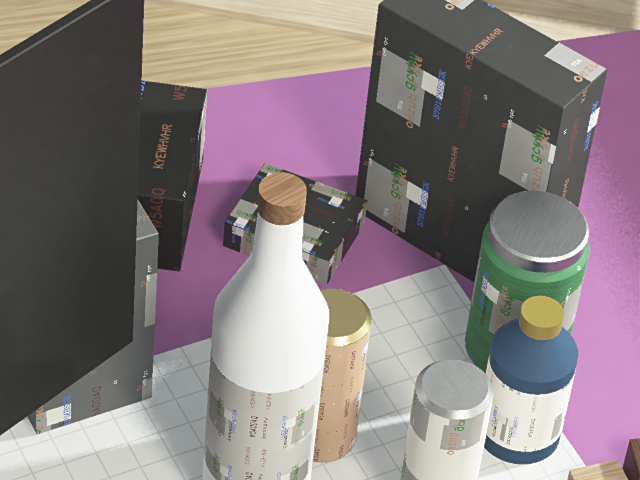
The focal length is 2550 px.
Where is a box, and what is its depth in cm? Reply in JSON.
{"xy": [469, 122], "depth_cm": 186.4}
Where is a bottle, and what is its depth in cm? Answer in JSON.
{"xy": [267, 351], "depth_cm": 164.6}
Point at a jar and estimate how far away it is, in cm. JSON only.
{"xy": [526, 264], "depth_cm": 180.1}
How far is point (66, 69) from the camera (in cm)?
150.8
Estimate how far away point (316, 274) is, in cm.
194.6
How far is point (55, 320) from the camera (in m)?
1.657
